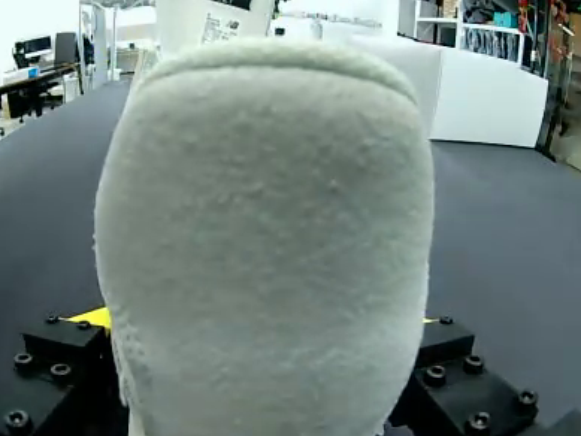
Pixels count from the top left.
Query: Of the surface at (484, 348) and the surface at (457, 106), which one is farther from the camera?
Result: surface at (457, 106)
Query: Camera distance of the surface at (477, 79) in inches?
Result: 15.1
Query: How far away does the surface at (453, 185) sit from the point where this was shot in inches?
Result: 12.0
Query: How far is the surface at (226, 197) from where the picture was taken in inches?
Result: 1.8
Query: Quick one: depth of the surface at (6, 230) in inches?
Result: 6.7
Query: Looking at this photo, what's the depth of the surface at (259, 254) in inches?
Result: 1.8
